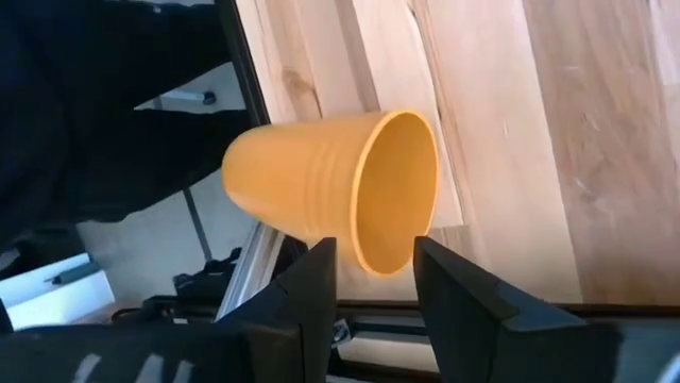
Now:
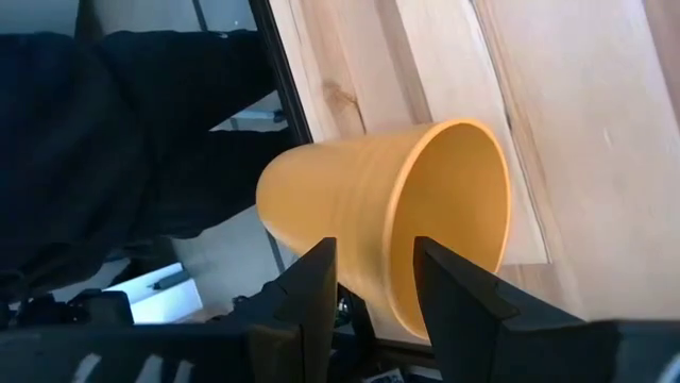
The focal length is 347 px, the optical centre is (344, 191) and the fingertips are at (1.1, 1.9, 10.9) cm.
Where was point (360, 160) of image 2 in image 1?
[322, 142]
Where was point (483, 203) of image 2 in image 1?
[419, 177]
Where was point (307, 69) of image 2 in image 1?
[268, 57]
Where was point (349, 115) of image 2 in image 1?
[306, 101]
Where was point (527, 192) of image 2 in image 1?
[451, 170]
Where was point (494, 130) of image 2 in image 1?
[429, 119]
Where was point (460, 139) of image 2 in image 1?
[404, 127]
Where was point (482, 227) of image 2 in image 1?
[418, 200]
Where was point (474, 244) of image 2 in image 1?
[413, 215]
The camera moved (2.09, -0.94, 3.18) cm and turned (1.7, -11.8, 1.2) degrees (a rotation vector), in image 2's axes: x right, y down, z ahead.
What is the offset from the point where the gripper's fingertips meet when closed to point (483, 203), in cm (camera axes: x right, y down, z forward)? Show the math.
In image 1: (419, 177)
Lens distortion: small
Corrected for the turn = (419, 177) rotated by (-1.7, 11.8, -1.2) degrees = (498, 184)
Parallax in y = 184 - 203 = -19 px
Pixels from centre = 184 - 191 = -7 px
Depth = (focal length · move down - pixels from centre · move ahead) / parallax = (347 · (-0.94) - (-7) · 3.18) / (-19) = (-326.18 - (-22.26)) / (-19) = -303.92 / (-19) = 16.0 cm
Right of the camera = (x - centre x) · depth / focal length = (483 - 344) · 16.0 / 347 = 6.4 cm
Down from the camera = (y - centre y) · depth / focal length = (203 - 191) · 16.0 / 347 = 0.6 cm
Offset = (right, down, depth) - fingertips = (6.4, 0.6, 16.0) - (1.1, 1.9, 10.9) = (5.3, -1.3, 5.1) cm
Is that point where the fingertips would close? no
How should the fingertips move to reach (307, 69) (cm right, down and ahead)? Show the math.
In image 1: (268, 57)
Lens distortion: small
Corrected for the turn = (268, 57) rotated by (-1.7, 11.8, -1.2) degrees = (338, 73)
Parallax in x = 338 - 307 = 31 px
Pixels from centre = 338 - 344 = -6 px
Depth = (focal length · move right - pixels from centre · move ahead) / parallax = (347 · 2.09 - (-6) · 3.18) / 31 = (725.23 - (-19.08)) / 31 = 744.31 / 31 = 24.0 cm
Right of the camera = (x - centre x) · depth / focal length = (307 - 344) · 24.0 / 347 = -2.6 cm
Down from the camera = (y - centre y) · depth / focal length = (69 - 191) · 24.0 / 347 = -8.4 cm
Offset = (right, down, depth) - fingertips = (-2.6, -8.4, 24.0) - (1.1, 1.9, 10.9) = (-3.7, -10.3, 13.1) cm
Is that point where the fingertips would close? no
